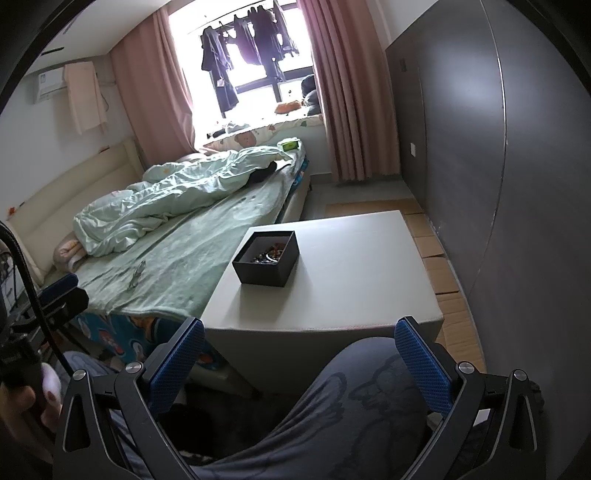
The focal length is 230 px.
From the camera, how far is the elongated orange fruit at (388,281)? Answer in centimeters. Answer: I can't find the elongated orange fruit in this picture.
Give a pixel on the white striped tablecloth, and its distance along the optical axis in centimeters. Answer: I don't see any white striped tablecloth in this image.
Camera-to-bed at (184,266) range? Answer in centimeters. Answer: 57.5 centimetres
